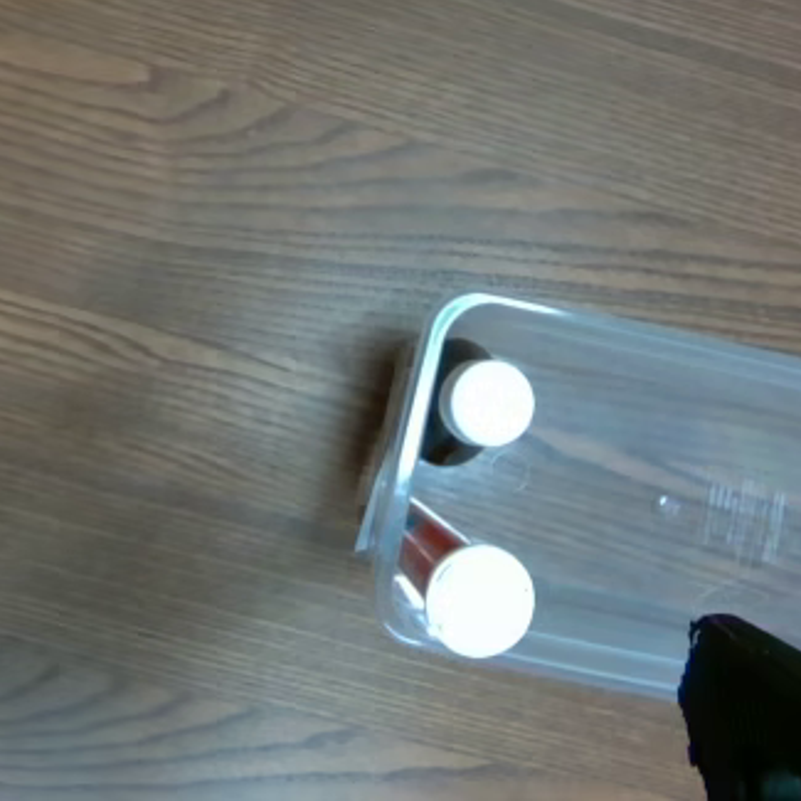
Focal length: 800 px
Question: Are you pointing at the white cap near column 479, row 595 closely enough that the miss is under 4.9 cm? Answer yes or no.
Answer: No

